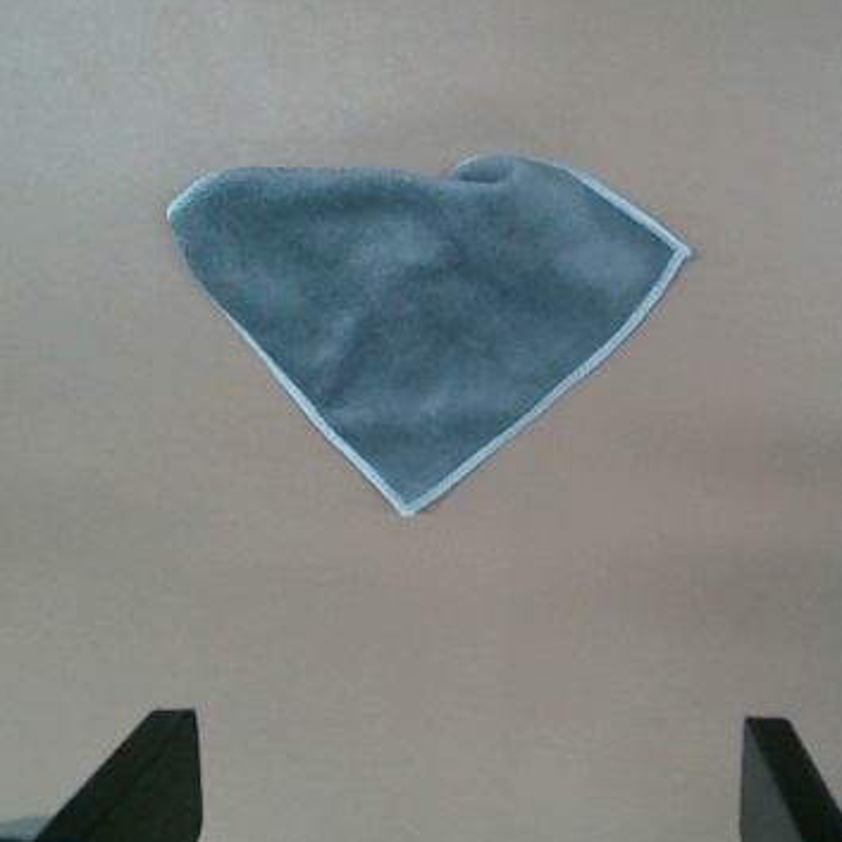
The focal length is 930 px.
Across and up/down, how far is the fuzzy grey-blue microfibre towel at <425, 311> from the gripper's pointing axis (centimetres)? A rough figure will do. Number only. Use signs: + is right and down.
-5, -7
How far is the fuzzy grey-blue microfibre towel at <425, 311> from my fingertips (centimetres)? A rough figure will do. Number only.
41
